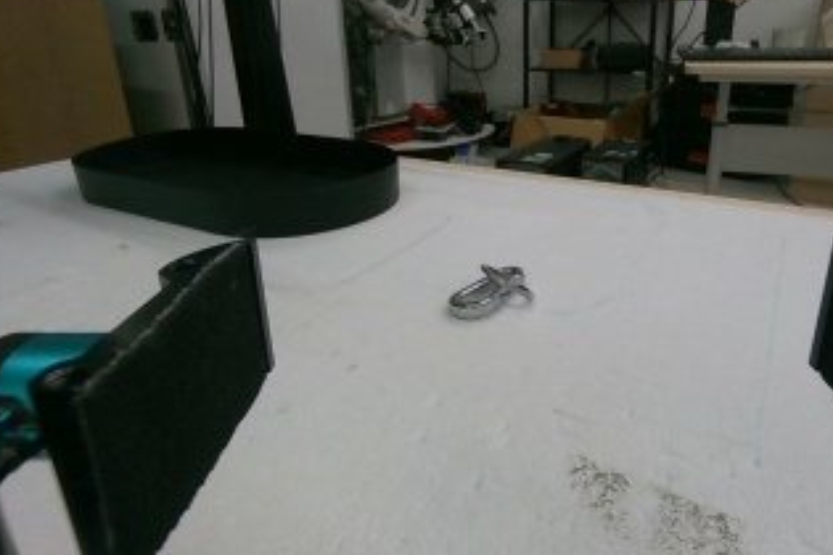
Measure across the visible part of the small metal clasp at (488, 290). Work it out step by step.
Physical size ≈ 4.0 cm
Edges: (448, 303), (524, 279)
Size in the image = √((524 − 448)² + (303 − 279)²) = 80 px
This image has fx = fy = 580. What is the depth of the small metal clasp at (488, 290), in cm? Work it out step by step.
Distance from the camera = focal length × physical size ÷ size in the image = 580 × 4.0 ÷ 80 = 29.0 cm
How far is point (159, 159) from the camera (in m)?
0.56
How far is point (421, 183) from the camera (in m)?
0.47
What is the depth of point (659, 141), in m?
2.83
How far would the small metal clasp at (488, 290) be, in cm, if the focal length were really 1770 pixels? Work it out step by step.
Distance from the camera = focal length × physical size ÷ size in the image = 1770 × 4.0 ÷ 80 = 88.5 cm
